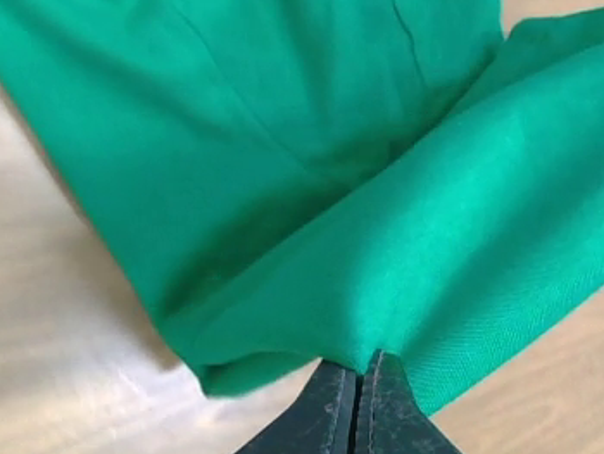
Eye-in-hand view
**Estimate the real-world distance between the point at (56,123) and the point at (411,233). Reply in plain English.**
The distance from the point at (56,123) to the point at (411,233) is 0.157m.

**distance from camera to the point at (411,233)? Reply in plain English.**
The distance from the camera to the point at (411,233) comes out to 0.151m.

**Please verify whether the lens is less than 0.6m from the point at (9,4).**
yes

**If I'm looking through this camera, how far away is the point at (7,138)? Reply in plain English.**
Looking through the camera, the point at (7,138) is about 0.251m away.

